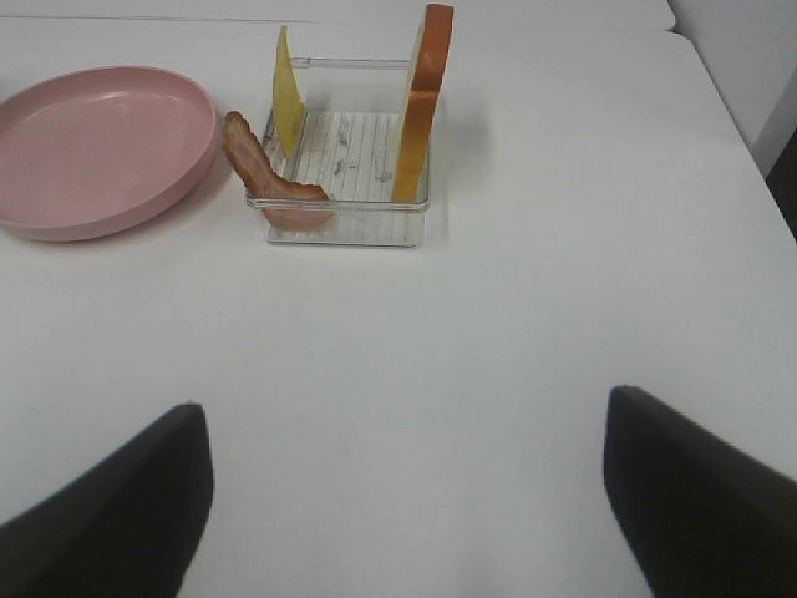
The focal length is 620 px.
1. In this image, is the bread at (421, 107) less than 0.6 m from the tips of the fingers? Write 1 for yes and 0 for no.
1
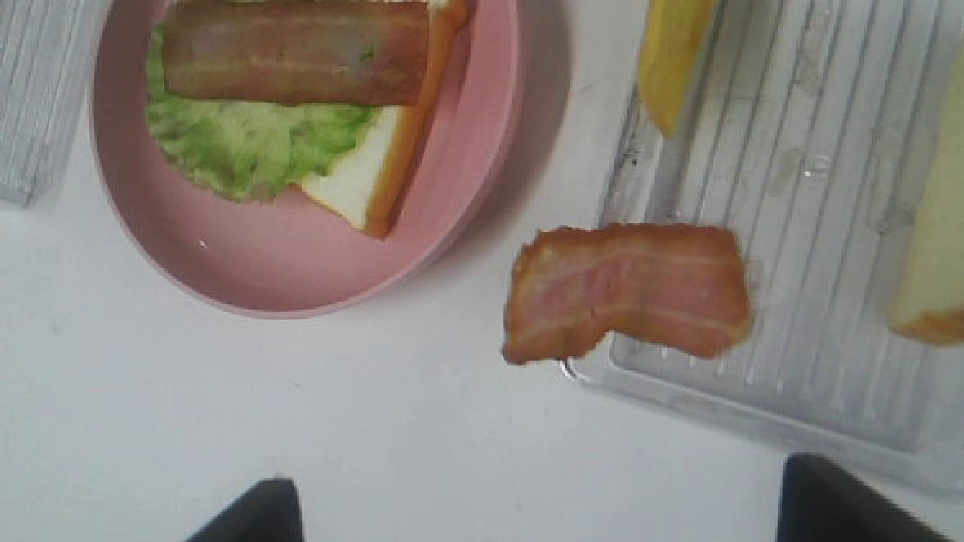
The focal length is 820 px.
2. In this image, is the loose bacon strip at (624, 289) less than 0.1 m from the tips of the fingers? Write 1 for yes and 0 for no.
0
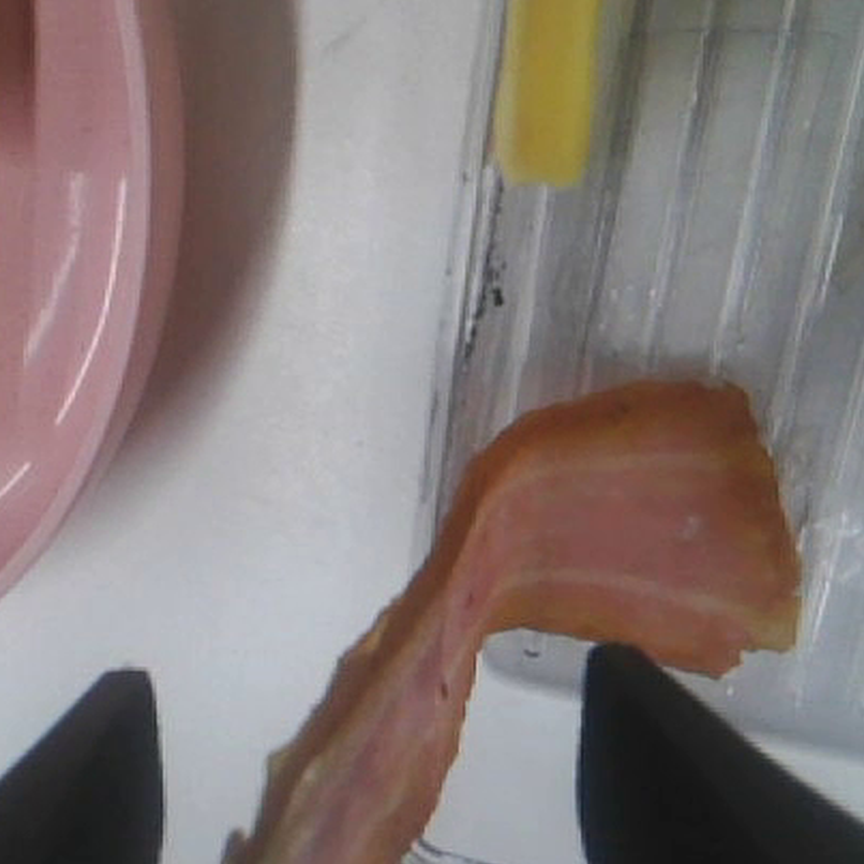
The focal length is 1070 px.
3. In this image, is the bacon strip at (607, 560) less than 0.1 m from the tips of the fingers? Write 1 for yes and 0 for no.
1
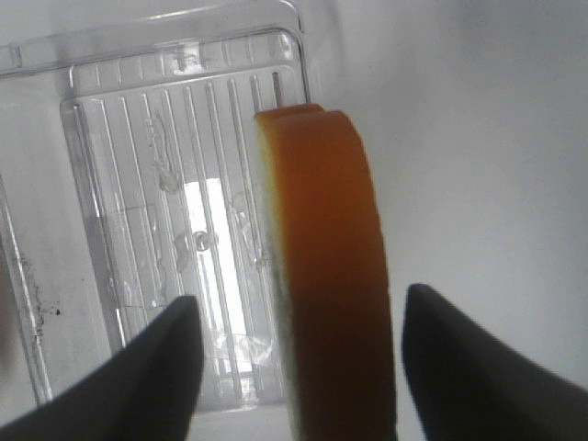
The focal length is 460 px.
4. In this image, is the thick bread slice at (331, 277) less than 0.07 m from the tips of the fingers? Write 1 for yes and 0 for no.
1
